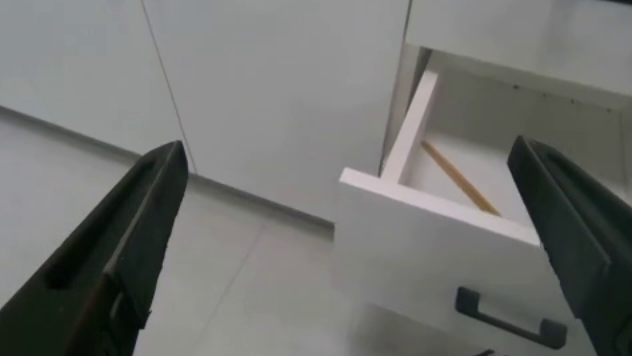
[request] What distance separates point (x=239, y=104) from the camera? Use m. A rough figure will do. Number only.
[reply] 0.73
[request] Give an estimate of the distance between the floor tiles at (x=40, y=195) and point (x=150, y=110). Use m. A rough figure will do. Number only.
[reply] 0.42
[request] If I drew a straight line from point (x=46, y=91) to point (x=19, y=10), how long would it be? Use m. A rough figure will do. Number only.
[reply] 0.21
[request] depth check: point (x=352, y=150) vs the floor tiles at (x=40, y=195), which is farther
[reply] floor tiles at (x=40, y=195)
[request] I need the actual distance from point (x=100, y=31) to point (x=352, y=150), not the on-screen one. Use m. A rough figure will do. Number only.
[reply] 0.46
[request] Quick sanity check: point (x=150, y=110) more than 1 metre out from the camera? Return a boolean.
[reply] false
